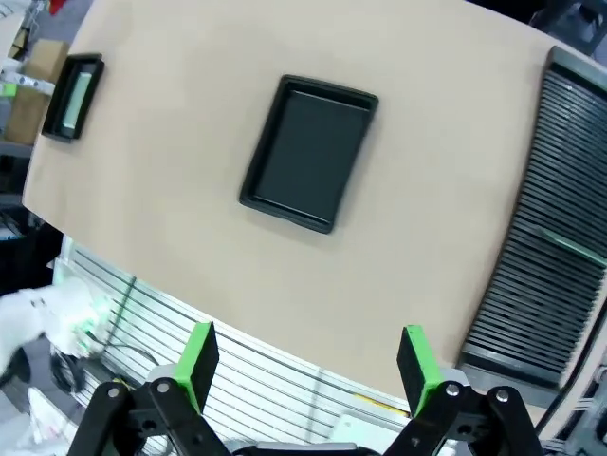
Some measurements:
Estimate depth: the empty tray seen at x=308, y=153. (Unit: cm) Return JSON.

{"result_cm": 46}

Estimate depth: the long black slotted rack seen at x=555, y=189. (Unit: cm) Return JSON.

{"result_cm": 36}

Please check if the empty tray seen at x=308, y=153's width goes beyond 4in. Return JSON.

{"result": true}

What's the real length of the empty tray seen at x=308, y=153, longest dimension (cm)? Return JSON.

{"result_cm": 19}

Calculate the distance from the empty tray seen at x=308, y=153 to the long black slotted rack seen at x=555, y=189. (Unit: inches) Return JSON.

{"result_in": 14}

